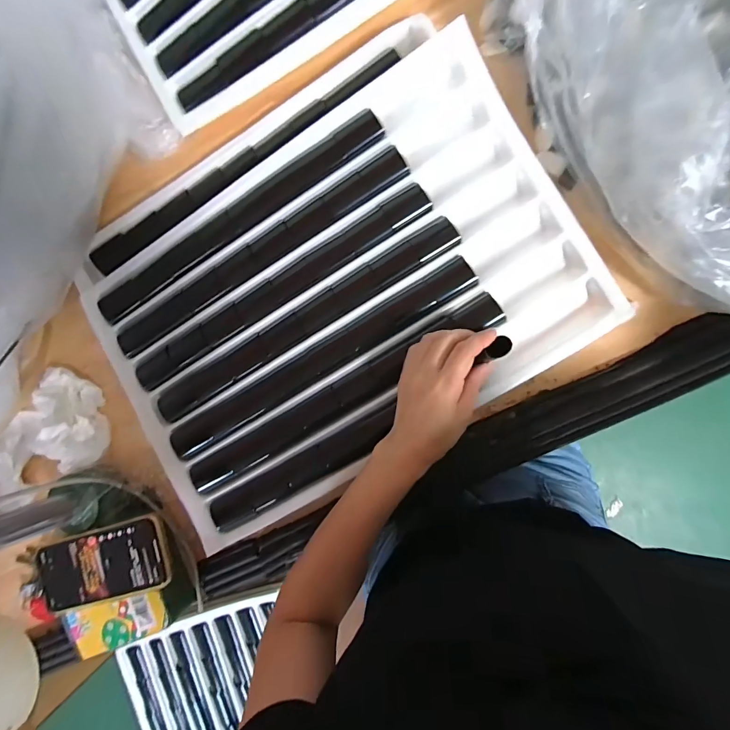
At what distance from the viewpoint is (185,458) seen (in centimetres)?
42.5

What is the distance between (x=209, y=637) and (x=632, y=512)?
1128mm

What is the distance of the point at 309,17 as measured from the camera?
40.5 cm

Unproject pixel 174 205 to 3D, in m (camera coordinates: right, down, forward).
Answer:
(-0.224, -0.189, 0.447)

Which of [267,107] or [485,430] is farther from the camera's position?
[267,107]

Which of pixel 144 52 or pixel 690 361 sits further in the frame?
pixel 144 52

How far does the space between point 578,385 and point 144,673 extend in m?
0.88

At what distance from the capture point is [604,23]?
318mm

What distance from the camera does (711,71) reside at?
0.29m

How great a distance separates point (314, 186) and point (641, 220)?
0.31m

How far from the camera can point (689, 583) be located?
26.1 cm

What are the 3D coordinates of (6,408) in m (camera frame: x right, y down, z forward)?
(-0.421, 0.051, 0.451)

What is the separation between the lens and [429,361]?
32.2cm

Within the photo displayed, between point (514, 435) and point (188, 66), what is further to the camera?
point (188, 66)

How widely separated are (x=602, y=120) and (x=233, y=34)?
1.310 feet

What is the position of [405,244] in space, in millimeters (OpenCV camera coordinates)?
(43, -127, 391)

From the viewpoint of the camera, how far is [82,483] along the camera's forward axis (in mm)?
427

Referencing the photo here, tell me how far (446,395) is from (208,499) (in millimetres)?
293

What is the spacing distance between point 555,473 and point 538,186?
36.0 cm

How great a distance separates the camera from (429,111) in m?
0.38

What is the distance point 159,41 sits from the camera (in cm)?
43.4
